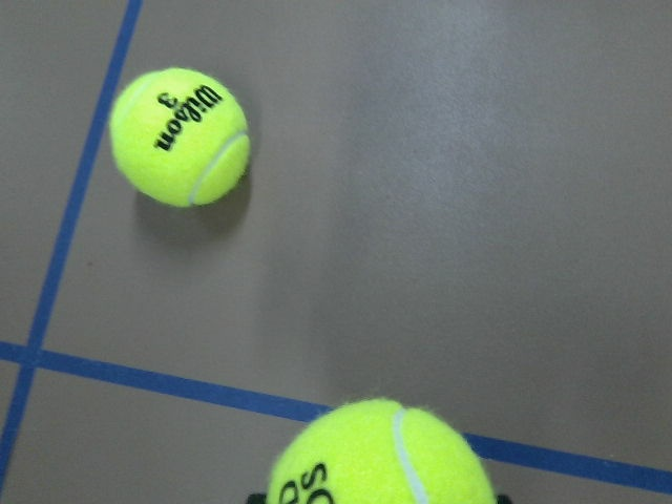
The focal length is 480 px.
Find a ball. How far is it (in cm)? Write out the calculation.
Location: (179, 125)
Opposite edges: (170, 68), (188, 206)
Size in the image = sqrt((188 - 170)**2 + (206 - 68)**2) = 139 px
Actual size ~ 6.8 cm
Depth = focal length * actual size / size in the image = 480 * 6.8 / 139 = 23.5 cm
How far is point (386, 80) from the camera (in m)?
0.29
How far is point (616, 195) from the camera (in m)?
0.26
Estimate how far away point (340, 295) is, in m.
0.26
